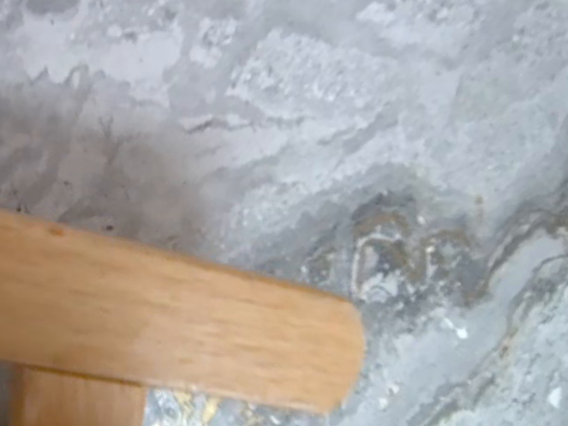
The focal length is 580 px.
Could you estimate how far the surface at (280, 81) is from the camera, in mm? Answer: Depth: 130 millimeters.
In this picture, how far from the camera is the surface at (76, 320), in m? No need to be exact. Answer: About 0.08 meters from the camera.
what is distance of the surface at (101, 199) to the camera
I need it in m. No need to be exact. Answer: Maybe 0.11 meters.
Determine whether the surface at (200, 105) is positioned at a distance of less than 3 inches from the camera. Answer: No
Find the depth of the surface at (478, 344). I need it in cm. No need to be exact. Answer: Estimated at 18 centimeters.
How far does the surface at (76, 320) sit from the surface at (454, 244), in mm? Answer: I get 113 millimeters.
